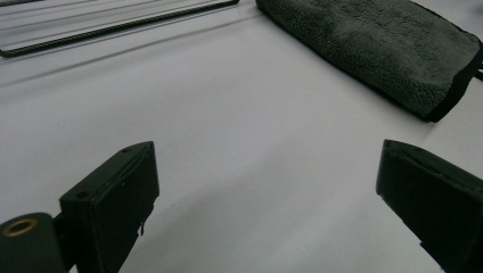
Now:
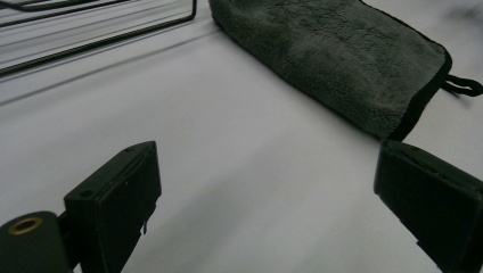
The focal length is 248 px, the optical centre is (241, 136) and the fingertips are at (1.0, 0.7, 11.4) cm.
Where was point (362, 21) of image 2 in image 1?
[398, 10]
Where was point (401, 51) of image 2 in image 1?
[437, 38]
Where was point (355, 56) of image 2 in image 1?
[395, 40]
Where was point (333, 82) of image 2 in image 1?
[377, 60]
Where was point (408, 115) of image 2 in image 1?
[453, 89]
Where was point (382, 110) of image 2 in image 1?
[427, 85]
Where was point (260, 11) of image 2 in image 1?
out of view
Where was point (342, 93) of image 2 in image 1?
[387, 70]
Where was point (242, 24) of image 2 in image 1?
[288, 7]
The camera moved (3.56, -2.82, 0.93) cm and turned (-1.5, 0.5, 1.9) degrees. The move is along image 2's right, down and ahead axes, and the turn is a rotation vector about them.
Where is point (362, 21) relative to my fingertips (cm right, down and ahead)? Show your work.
In image 1: (398, 10)
Lens distortion: small
Corrected for the turn = (398, 10) rotated by (1.5, -0.5, -1.9) degrees = (393, -3)
Shift in x = 393 - 362 = 31 px
Pixels from centre = 393 - 241 = 152 px
Depth = (focal length * move right - pixels from centre * move ahead) / shift = (248 * 3.56 - 152 * 0.93) / 31 = (882.88 - 141.36) / 31 = 741.52 / 31 = 23.9 cm
Right of the camera ≈ 11.8 cm
Down from the camera ≈ -11.3 cm
From the fingertips = (right, down, depth) - fingertips = (11.8, -11.3, 23.9) - (1.0, 0.7, 11.4) = (10.8, -12.0, 12.5) cm
If I closed now, would that point be between the fingertips? no
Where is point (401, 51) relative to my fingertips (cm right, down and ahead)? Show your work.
In image 1: (437, 38)
Lens distortion: small
Corrected for the turn = (437, 38) rotated by (1.5, -0.5, -1.9) degrees = (432, 25)
Shift in x = 432 - 401 = 31 px
Pixels from centre = 432 - 241 = 191 px
Depth = (focal length * move right - pixels from centre * move ahead) / shift = (248 * 3.56 - 191 * 0.93) / 31 = (882.88 - 177.63) / 31 = 705.25 / 31 = 22.8 cm
Right of the camera ≈ 14.9 cm
Down from the camera ≈ -7.9 cm
From the fingertips = (right, down, depth) - fingertips = (14.9, -7.9, 22.8) - (1.0, 0.7, 11.4) = (13.9, -8.6, 11.4) cm
If I closed now, would that point be between the fingertips? no
